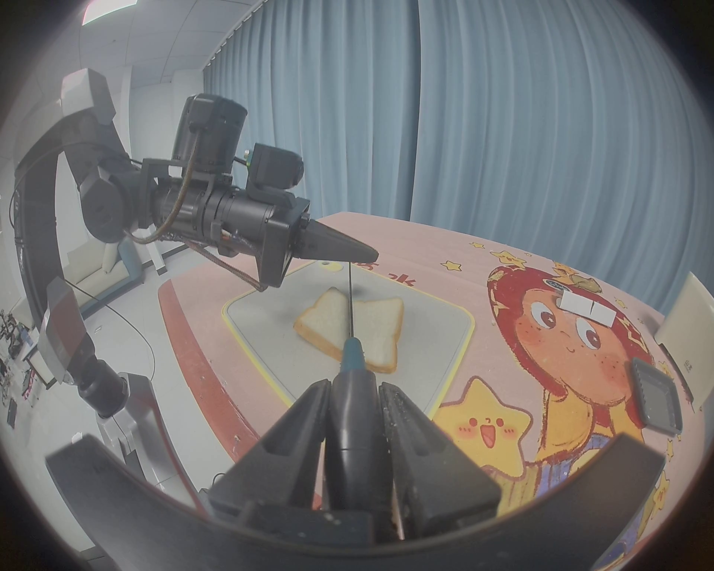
Could you estimate how far the spot at (296, 361) is from the camera?
about 0.161 m
Could you estimate how far the bread @ (371, 331) is from the camera?
about 0.177 m
Could you estimate how far the spot at (454, 363) is from the camera?
about 0.156 m
Could you estimate how far the spot at (381, 315) is from the camera?
about 0.193 m
Could you estimate how far the spot at (190, 290) is from the camera?
about 0.259 m
Could you estimate how far the spot at (430, 134) is from the camera?
about 0.730 m
